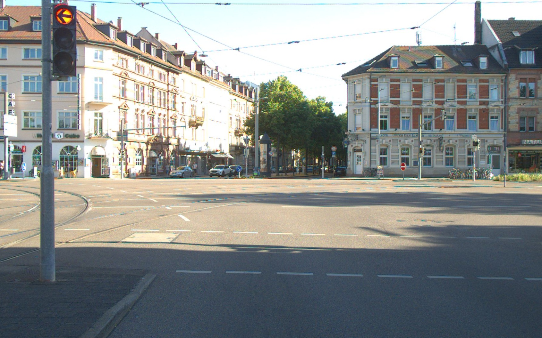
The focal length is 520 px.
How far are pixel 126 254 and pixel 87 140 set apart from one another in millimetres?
52222

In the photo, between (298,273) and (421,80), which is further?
(421,80)

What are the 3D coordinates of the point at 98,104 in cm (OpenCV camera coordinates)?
(-1918, -688, 5704)

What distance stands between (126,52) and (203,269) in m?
58.2

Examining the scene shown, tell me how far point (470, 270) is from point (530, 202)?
13914mm

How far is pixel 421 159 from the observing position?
58.2 metres

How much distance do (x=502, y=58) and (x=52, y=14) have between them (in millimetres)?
61094

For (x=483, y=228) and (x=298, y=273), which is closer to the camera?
(x=298, y=273)

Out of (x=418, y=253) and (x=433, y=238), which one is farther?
(x=433, y=238)

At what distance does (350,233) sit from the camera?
11.0 metres

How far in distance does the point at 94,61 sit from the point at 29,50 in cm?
714

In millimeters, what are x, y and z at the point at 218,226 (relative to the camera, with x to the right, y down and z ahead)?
(-1160, 1217, 11420)

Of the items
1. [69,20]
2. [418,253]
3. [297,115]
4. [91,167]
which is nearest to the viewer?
[69,20]

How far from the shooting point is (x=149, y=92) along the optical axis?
67.9 metres

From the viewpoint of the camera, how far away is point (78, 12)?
6078 millimetres

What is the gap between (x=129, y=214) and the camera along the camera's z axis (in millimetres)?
13692

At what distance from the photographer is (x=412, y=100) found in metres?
58.2

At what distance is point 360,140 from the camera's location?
58.6 m

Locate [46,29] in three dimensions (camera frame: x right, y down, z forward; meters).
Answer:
(-2.65, -1.57, 6.02)

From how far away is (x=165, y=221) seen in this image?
39.9 feet

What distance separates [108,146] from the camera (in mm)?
58247

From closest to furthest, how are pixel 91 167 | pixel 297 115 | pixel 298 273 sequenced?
pixel 298 273, pixel 91 167, pixel 297 115

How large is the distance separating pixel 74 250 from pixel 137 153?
193 ft
